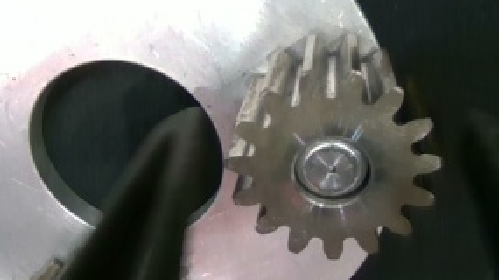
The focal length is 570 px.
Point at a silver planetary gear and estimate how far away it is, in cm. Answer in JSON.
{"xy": [324, 160], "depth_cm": 10.6}
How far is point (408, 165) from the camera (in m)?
0.105
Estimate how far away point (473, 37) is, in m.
0.131
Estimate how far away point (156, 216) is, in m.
0.094
